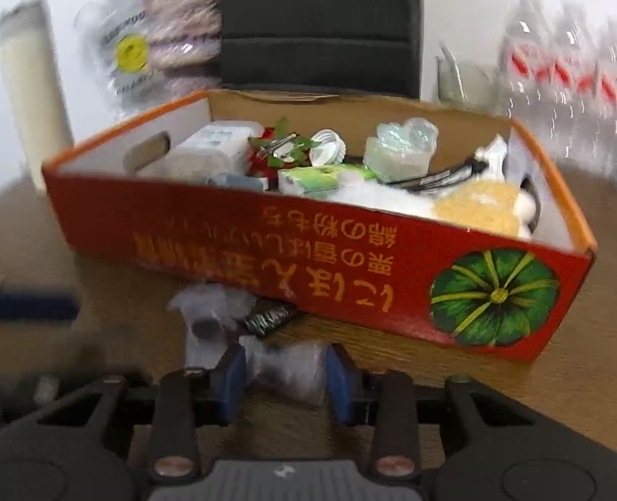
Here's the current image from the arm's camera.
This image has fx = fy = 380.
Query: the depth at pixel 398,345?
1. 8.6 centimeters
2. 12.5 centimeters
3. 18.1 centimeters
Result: 3
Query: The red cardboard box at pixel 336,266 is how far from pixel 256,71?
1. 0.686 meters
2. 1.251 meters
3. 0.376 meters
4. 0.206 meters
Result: 3
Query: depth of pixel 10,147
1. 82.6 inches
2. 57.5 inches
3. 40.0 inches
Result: 3
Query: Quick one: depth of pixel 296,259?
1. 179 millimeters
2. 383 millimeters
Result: 1
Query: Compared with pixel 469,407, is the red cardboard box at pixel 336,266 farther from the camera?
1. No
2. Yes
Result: 2
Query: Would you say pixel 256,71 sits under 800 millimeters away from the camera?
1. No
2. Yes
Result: 2
